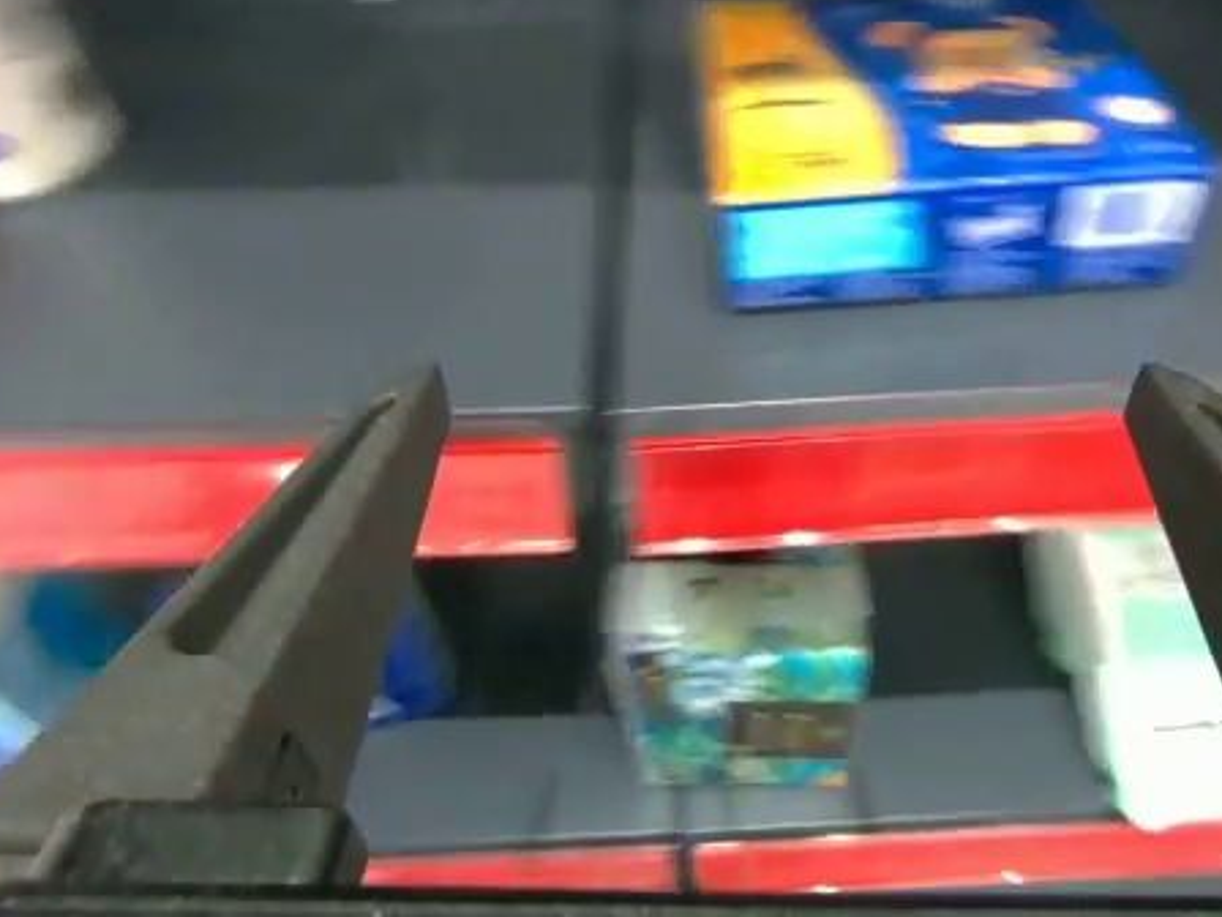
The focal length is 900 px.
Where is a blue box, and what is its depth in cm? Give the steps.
Location: (956, 154)
Endpoints: (706, 156), (1191, 129)
Apparent span = √((1191 − 706)² + (156 − 129)²) = 486 px
Real span ≈ 16.4 cm
Distance from the camera = focal length × real span ÷ apparent span = 900 × 16.4 ÷ 486 = 30.4 cm
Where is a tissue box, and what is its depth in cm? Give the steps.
Location: (737, 634)
Endpoints: (609, 668), (868, 668)
Apparent span = 868 − 609 = 259 px
Real span ≈ 14.1 cm
Distance from the camera = focal length × real span ÷ apparent span = 900 × 14.1 ÷ 259 = 49.0 cm
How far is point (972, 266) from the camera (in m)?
0.309
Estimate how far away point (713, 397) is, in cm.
29.1
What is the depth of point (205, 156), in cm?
39.6
